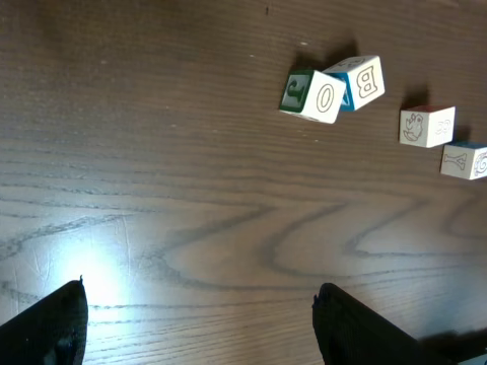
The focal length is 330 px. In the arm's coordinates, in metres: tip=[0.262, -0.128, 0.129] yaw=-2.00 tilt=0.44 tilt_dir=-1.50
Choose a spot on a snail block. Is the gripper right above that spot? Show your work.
Snail block: pixel (468, 157)
Where the gripper would land: (118, 184)
Error right in the picture ≈ 0.320 m
Error up in the picture ≈ 0.007 m
Picture right, in the arm's axes = (cos(yaw), sin(yaw)) = (cos(-2.00), sin(-2.00)) = (-0.416, -0.909)
Picture up, in the arm's axes = (-sin(yaw), cos(yaw)) = (0.909, -0.416)
Move = error right × picture right + error up × picture up = 0.320 × (-0.416, -0.909) + 0.007 × (0.909, -0.416) = (-0.127, -0.294) m
Target = tip + move = (0.262, -0.128) + (-0.127, -0.294) = (0.135, -0.422) m
Distance to move = √((-0.127)² + (-0.294)²) = 0.320 m
Lined up (within 0.02 m)? 0.320 ≥ 0.02, so no
